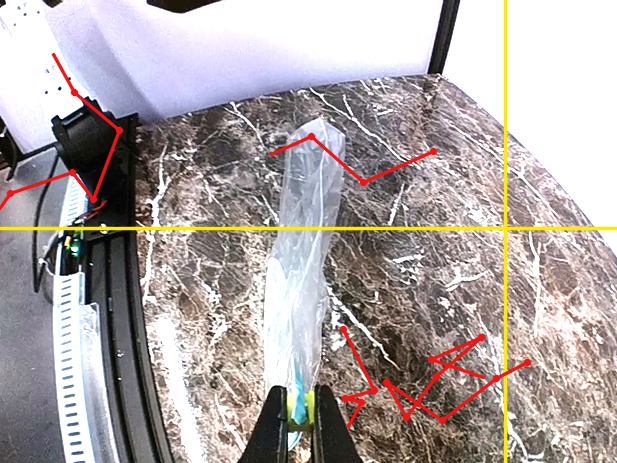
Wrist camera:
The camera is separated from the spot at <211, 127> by 543 mm.
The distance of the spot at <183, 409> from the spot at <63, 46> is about 596 mm.
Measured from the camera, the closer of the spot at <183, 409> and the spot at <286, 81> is the spot at <183, 409>.
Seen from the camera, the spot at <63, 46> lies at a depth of 411 mm.
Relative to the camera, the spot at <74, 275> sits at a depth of 361 mm.
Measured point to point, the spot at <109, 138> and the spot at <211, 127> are 210 mm apart.
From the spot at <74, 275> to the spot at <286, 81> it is 548 mm.
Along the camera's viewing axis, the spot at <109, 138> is 362 mm out.
